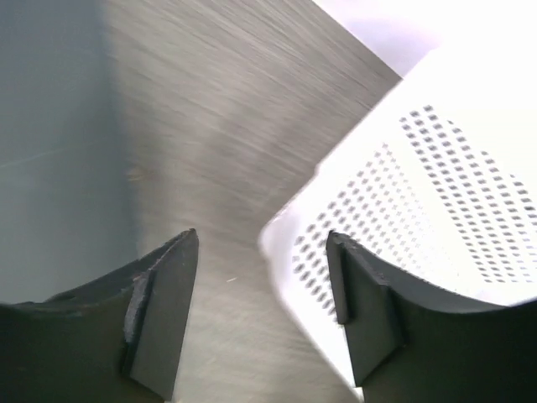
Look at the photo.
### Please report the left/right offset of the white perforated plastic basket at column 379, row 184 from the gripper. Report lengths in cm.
right 11.6

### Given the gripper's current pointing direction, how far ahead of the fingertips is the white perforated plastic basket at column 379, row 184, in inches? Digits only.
5.9

